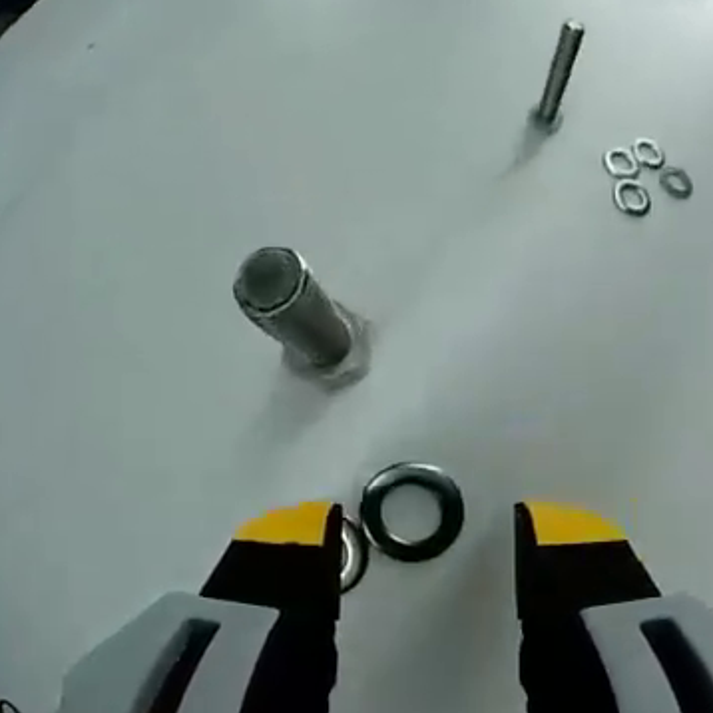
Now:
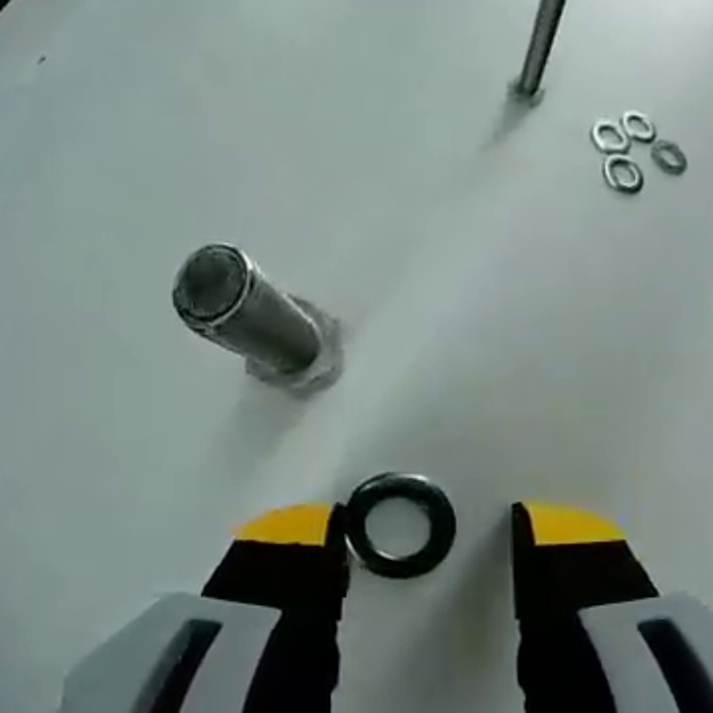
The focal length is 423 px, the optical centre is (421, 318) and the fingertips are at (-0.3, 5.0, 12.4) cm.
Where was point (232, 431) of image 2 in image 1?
[260, 421]
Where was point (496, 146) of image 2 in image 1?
[516, 170]
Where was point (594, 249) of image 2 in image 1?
[603, 267]
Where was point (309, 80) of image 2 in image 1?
[343, 97]
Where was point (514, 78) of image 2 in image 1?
[534, 106]
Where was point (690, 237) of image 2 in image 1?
[693, 259]
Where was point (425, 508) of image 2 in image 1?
[437, 496]
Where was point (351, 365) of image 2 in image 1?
[377, 363]
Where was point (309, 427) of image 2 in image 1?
[334, 420]
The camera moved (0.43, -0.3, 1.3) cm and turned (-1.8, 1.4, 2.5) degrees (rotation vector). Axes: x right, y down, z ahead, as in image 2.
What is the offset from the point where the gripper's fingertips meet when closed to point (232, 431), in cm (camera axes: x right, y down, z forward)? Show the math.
In image 1: (260, 421)
Lens distortion: too large to triangulate
Depth ≈ 13.3 cm
Right of the camera ≈ -6.6 cm
Down from the camera ≈ 3.9 cm
Offset = (right, down, depth) − fingertips = (-6.6, 3.9, 13.3) − (-0.3, 5.0, 12.4) = (-6.3, -1.1, 0.9) cm
If I closed now, would that point be between the fingertips? no
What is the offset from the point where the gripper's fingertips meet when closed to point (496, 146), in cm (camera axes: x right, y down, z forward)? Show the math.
In image 1: (516, 170)
Lens distortion: small
Without the rotation = (516, 170) rotated by (1.8, -1.4, -2.5) degrees = (499, 152)
Parallax in y = 152 − 146 = 6 px, too small to triangulate
Depth ≈ 16.4 cm
Right of the camera ≈ 3.1 cm
Down from the camera ≈ -7.2 cm
Offset = (right, down, depth) − fingertips = (3.1, -7.2, 16.4) − (-0.3, 5.0, 12.4) = (3.4, -12.2, 4.0) cm
If I closed now, would that point be between the fingertips? no
